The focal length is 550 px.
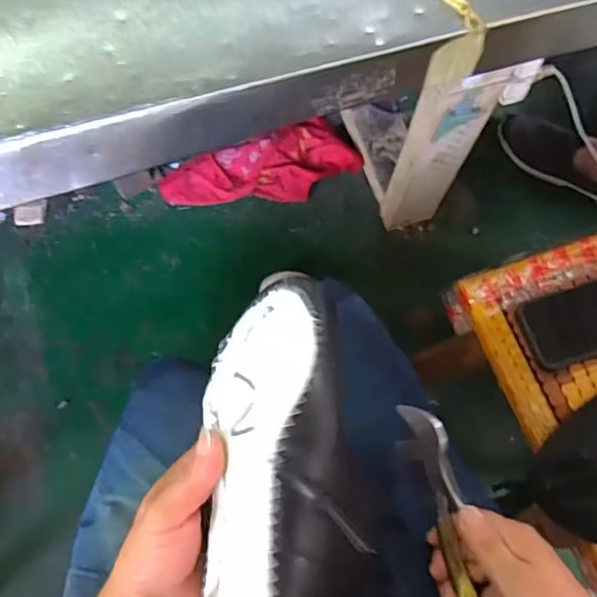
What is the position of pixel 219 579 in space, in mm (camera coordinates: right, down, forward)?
(-49, 173, 335)

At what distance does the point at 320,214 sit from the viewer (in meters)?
1.126

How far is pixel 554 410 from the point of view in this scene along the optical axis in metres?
0.581

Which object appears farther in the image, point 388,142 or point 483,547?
point 388,142

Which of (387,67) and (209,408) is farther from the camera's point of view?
(387,67)

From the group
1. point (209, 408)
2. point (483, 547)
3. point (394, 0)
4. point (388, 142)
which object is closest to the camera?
point (209, 408)

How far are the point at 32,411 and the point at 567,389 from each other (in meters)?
0.890

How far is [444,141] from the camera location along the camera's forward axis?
2.730 feet

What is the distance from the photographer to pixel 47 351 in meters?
1.039

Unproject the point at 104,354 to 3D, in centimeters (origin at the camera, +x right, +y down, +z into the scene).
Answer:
(-37.8, 10.8, 105.9)

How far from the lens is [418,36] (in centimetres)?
42.7

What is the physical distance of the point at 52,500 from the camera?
3.209 feet

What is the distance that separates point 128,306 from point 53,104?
0.721 m

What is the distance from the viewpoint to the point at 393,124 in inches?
44.14

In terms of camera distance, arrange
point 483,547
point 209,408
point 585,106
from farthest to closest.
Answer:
1. point 585,106
2. point 483,547
3. point 209,408

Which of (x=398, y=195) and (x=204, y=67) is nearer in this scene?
(x=204, y=67)

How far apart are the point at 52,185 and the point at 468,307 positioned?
44.3 centimetres

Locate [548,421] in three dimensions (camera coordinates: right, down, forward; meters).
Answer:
(0.263, 0.130, 0.578)

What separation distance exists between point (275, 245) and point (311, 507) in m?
0.843

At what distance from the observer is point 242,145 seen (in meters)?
1.163

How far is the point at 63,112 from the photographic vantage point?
1.327 feet

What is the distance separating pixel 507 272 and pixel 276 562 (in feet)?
1.456

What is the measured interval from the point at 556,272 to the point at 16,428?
929 mm
